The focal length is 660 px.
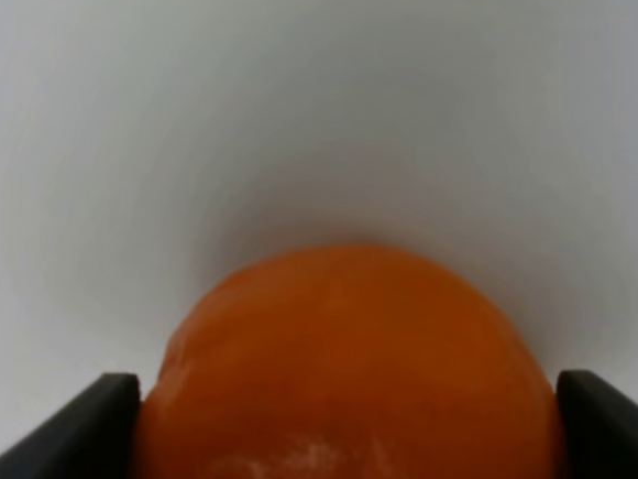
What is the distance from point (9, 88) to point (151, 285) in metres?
0.051

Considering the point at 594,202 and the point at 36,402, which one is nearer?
the point at 594,202

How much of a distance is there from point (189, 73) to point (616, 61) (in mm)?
82

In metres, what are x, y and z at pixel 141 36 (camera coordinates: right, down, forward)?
(-0.036, -0.041, 0.135)

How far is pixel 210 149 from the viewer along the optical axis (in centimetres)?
14.0

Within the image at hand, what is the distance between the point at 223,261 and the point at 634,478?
8.9 centimetres

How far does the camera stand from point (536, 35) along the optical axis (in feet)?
0.407

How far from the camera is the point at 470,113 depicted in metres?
0.130

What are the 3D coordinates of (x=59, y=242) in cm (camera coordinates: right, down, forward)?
(-5.8, 0.1, 15.1)

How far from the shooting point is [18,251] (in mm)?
153

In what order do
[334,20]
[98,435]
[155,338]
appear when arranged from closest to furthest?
[98,435] < [334,20] < [155,338]

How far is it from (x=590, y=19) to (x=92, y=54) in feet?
0.319

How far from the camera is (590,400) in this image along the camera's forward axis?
0.361 ft

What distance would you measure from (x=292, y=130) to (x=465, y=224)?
41mm

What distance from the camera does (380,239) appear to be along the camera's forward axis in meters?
0.140

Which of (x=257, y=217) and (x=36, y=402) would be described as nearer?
(x=257, y=217)

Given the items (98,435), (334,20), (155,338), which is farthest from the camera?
(155,338)

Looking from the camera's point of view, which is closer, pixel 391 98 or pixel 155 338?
pixel 391 98

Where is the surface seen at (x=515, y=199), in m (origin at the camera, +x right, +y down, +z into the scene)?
(0.039, -0.008, 0.133)

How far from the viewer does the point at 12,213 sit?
151 mm

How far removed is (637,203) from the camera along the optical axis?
0.129 m

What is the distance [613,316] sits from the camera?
0.448ft

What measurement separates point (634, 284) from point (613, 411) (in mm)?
39
